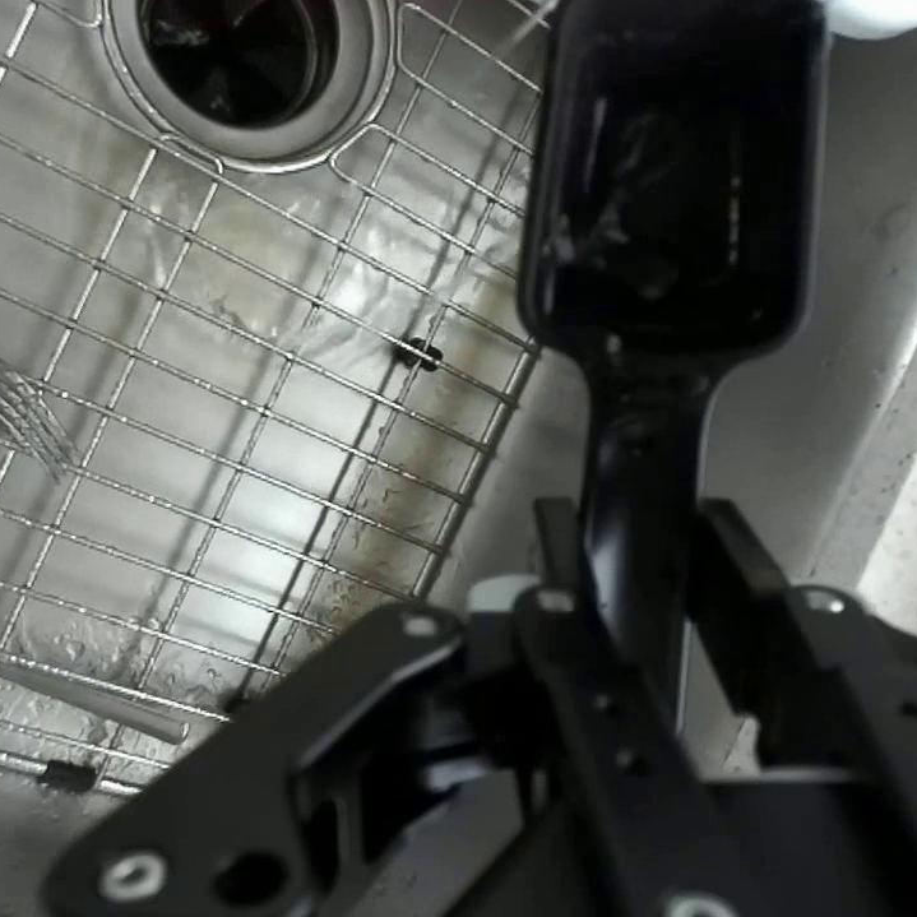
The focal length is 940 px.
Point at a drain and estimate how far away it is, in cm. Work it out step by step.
Position in the image: (253, 73)
Opposite edges: (123, 84), (387, 84)
Size in pixels = 387 - 123 = 264 px
Physical size ≈ 11.5 cm
Distance from the camera = focal length × physical size / size in pixels = 940 × 11.5 / 264 = 40.9 cm
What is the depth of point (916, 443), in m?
0.266
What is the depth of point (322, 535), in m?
0.444
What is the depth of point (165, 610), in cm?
42.3
